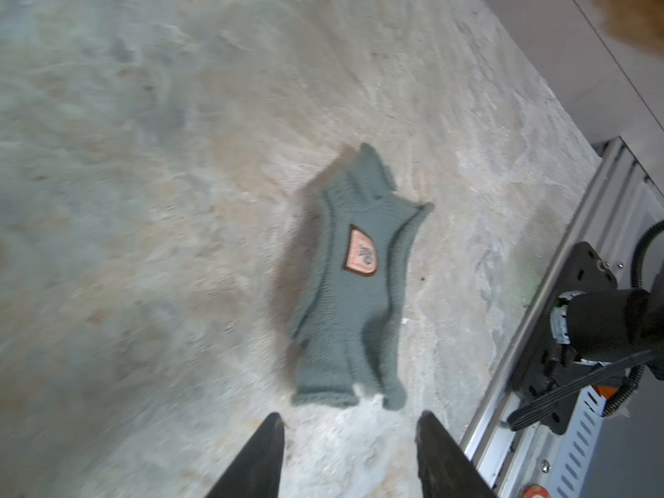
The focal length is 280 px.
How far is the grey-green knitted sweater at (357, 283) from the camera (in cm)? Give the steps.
Actual size ≈ 18.0 cm
Opposite edges: (341, 406), (376, 153)
Size in pixels = √((376 − 341)² + (406 − 153)²) = 255 px
Distance = focal length × actual size / size in pixels = 280 × 18.0 / 255 = 19.8 cm
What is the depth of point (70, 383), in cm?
16.2
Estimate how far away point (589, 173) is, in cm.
38.9
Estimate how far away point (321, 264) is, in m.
0.195
